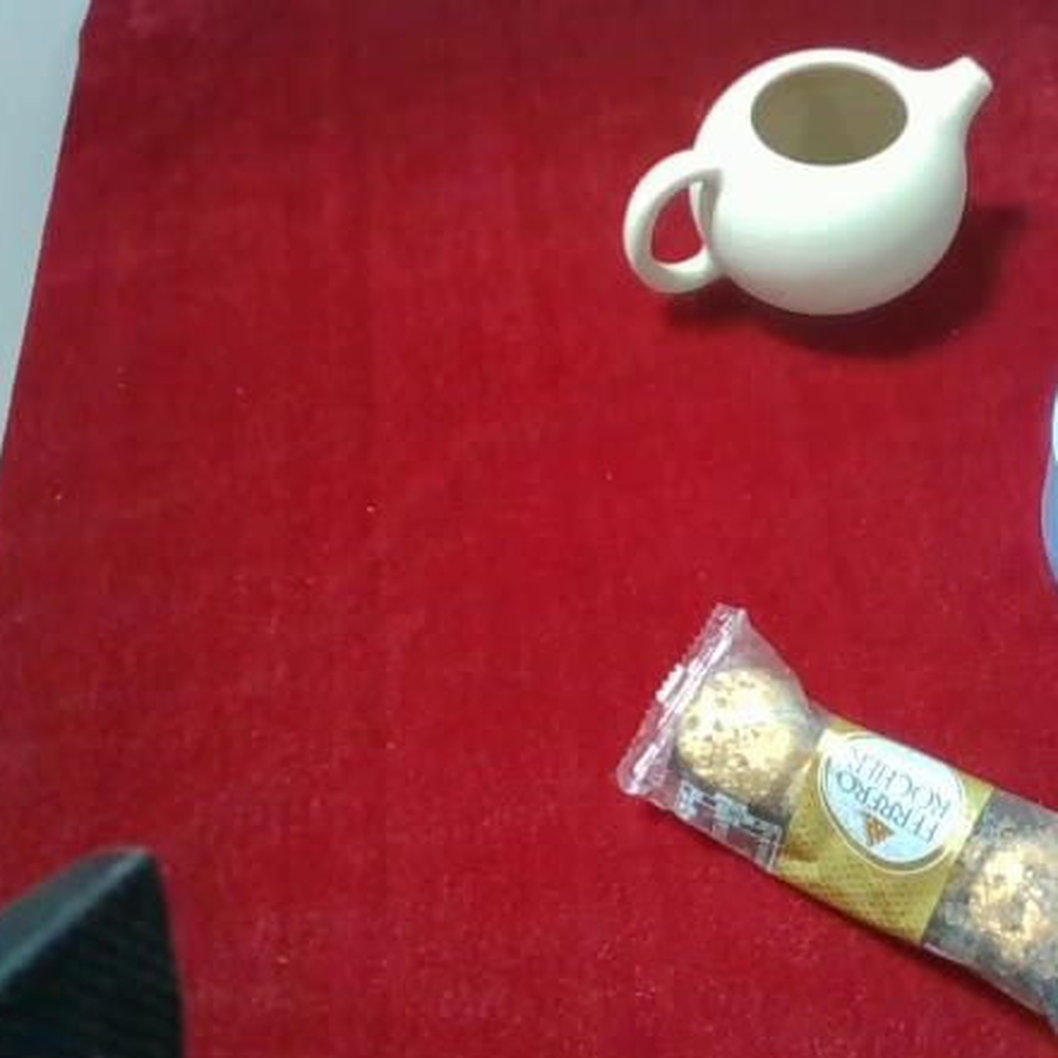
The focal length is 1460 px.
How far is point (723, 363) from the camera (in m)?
0.472
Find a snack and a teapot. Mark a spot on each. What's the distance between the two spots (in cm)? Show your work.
Snack: pixel (956, 864), depth: about 34.2 cm
Teapot: pixel (821, 169), depth: about 43.5 cm
Offset across the image: about 19.0 cm
Depth offset = 43.5 - 34.2 = 9.3 cm
Straight-line distance = sqrt(offset across the image^2 + depth offset^2) = sqrt(19.0^2 + 9.3^2) = 21.2 cm
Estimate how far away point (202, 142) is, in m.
0.539
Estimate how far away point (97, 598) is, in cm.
43.2
